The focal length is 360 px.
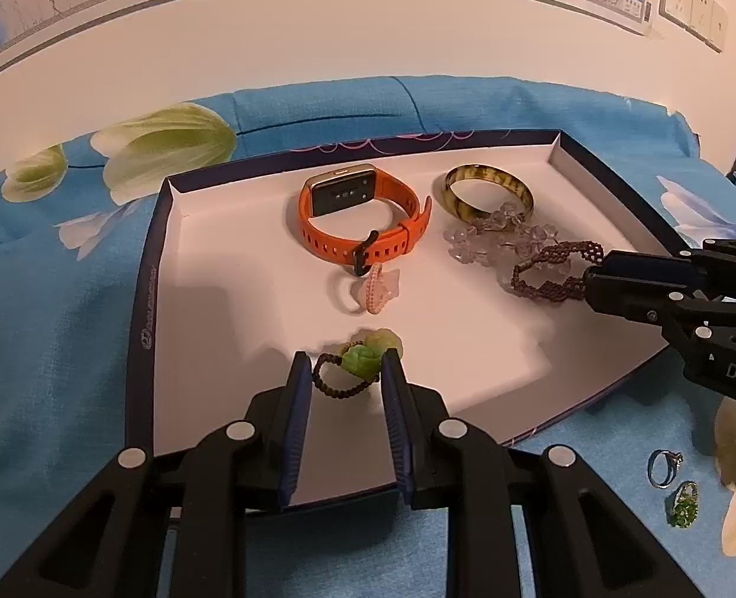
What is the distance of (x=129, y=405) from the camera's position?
0.099m

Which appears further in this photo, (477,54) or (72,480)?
(477,54)

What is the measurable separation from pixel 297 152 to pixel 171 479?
18.8 cm

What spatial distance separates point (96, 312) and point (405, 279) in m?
0.164

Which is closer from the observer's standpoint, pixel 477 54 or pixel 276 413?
pixel 276 413

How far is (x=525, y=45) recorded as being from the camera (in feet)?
0.867

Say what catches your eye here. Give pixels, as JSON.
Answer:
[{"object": "dark-corded green bead bracelet", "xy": [354, 367]}]

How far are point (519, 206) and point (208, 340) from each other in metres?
0.198

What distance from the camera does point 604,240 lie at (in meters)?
0.205

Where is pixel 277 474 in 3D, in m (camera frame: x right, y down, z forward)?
(-0.019, 0.039, 0.072)

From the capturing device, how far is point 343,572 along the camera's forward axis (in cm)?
9.6

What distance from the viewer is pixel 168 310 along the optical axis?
15.2cm

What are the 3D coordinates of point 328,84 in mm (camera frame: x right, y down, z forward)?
(-29, -170, 253)

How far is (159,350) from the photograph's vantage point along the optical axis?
12.9 centimetres

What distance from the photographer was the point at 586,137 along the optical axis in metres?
0.322

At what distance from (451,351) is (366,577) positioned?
97mm

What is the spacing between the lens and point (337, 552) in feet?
0.333

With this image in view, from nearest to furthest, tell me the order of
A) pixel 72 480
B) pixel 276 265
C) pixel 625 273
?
1. pixel 72 480
2. pixel 625 273
3. pixel 276 265
